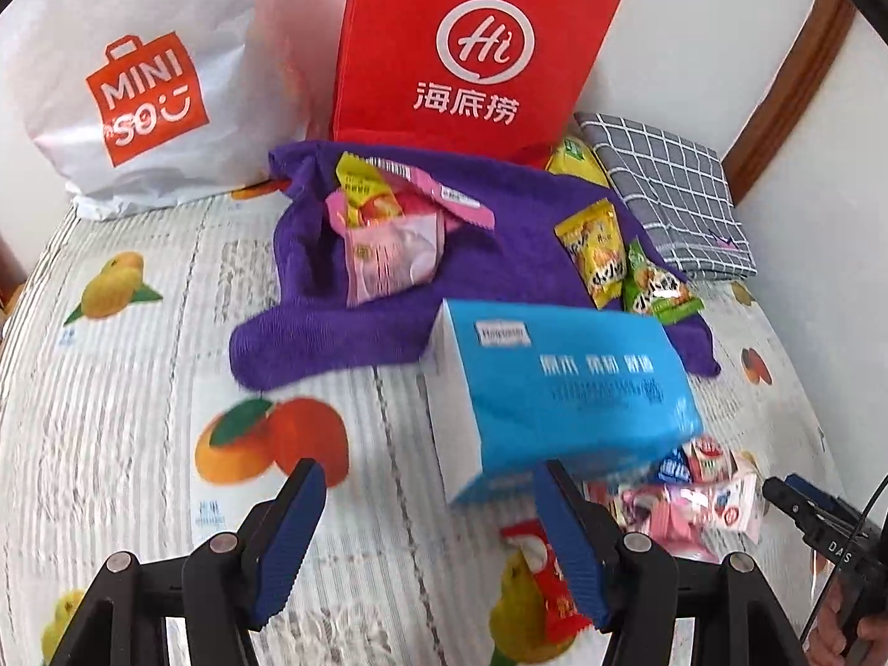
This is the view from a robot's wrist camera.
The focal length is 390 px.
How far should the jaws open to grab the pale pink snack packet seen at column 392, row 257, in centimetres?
4.4

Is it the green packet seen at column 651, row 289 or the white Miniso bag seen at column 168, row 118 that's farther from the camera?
green packet

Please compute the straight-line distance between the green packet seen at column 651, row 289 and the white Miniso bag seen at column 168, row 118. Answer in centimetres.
39.6

